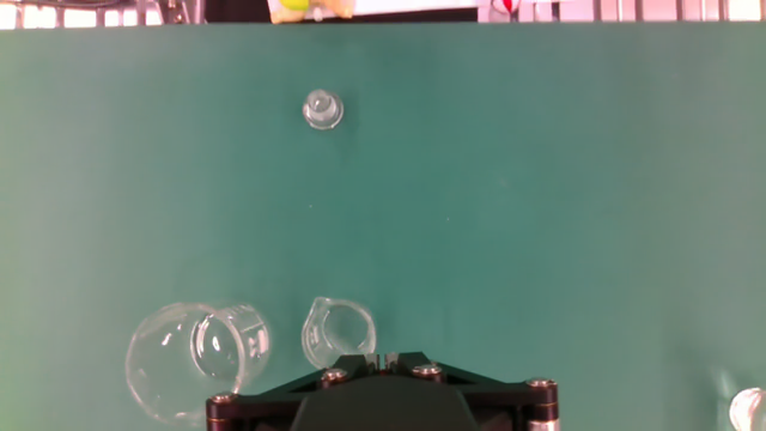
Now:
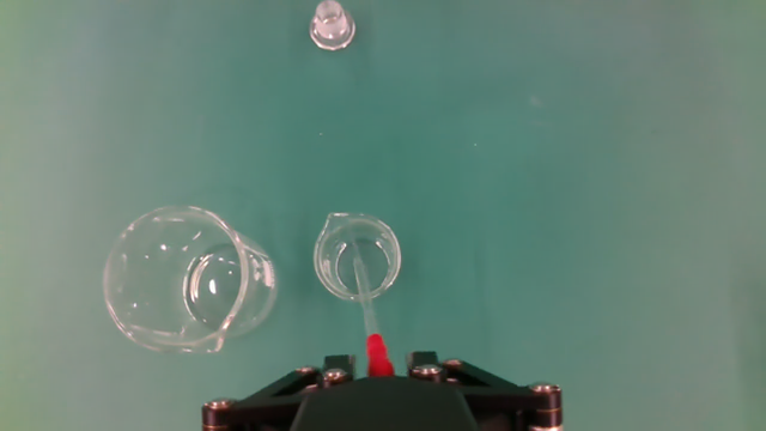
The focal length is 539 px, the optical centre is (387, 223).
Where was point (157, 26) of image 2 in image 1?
[164, 103]
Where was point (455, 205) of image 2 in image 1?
[428, 275]
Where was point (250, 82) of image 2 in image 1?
[248, 158]
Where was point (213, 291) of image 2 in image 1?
[217, 348]
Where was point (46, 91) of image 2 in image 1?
[64, 162]
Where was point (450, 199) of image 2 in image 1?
[424, 270]
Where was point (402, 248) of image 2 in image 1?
[380, 313]
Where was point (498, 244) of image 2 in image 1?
[464, 312]
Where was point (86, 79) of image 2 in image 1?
[101, 151]
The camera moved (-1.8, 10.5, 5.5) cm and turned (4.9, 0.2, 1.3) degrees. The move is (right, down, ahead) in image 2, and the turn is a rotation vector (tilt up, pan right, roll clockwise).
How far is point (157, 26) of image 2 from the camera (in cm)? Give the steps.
Match in image 1: (164, 103)
Lens distortion: small
Without the rotation = (164, 103) rotated by (-4.9, -0.2, -1.3) degrees = (163, 155)
Shift in y = 155 - 26 = 129 px
Pixels from centre = 155 - 223 = -68 px
Depth = (focal length * move down - pixels from centre * move ahead) / shift = (539 * 10.5 - (-68) * 5.5) / 129 = (5659.5 - (-374)) / 129 = 6033.5 / 129 = 46.8 cm
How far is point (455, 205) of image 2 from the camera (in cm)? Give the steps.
Match in image 1: (428, 275)
Lens distortion: small
Without the rotation = (428, 275) rotated by (-4.9, -0.2, -1.3) degrees = (428, 321)
Shift in y = 321 - 205 = 116 px
Pixels from centre = 321 - 223 = 98 px
Depth = (focal length * move down - pixels from centre * move ahead) / shift = (539 * 10.5 - 98 * 5.5) / 116 = (5659.5 - 539) / 116 = 5120.5 / 116 = 44.1 cm
